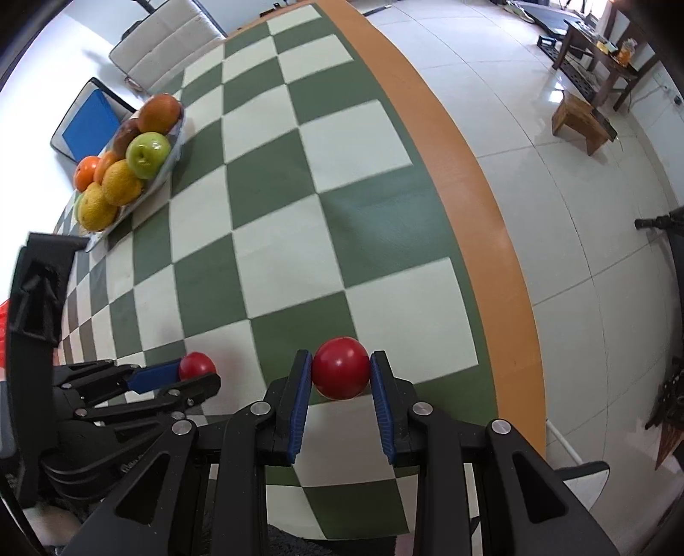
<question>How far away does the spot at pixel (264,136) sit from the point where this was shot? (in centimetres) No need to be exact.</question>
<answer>21 centimetres</answer>
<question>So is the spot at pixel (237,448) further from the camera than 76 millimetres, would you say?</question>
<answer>no</answer>
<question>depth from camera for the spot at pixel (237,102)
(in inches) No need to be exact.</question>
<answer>9 inches</answer>
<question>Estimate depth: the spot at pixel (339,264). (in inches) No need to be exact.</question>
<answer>7 inches</answer>
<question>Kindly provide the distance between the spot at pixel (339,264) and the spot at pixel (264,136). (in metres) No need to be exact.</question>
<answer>0.15 metres</answer>
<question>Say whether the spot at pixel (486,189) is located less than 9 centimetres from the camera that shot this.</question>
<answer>no</answer>
